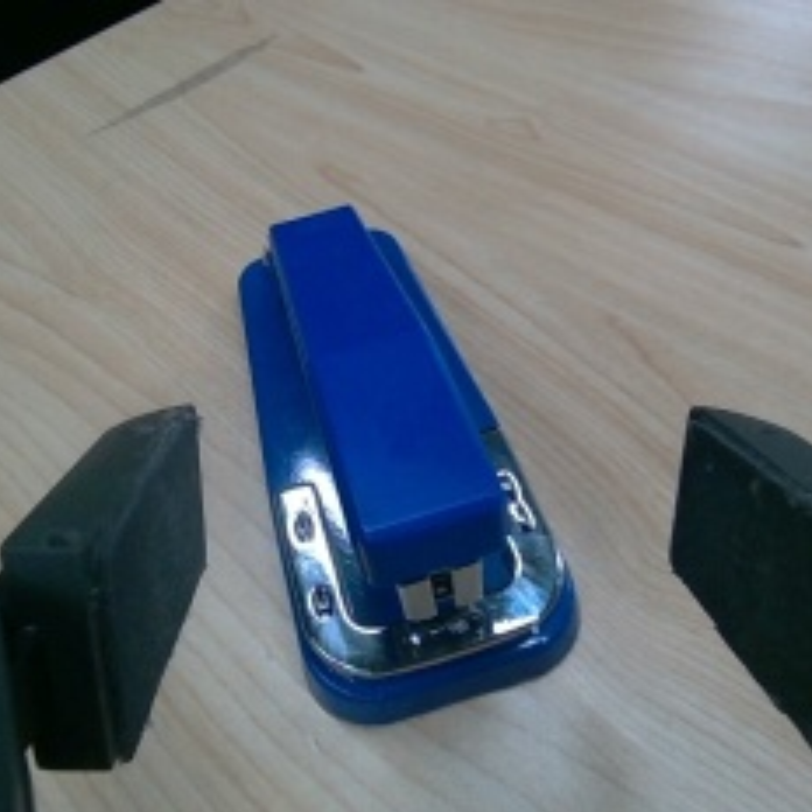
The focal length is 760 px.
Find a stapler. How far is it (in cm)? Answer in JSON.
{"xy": [425, 568], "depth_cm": 11.6}
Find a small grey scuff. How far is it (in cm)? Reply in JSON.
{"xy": [250, 50], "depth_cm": 31.8}
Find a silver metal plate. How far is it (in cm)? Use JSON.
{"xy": [372, 652], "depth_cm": 14.6}
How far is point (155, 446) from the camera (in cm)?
8.7
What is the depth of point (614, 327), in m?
0.21
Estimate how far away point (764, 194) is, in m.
0.23
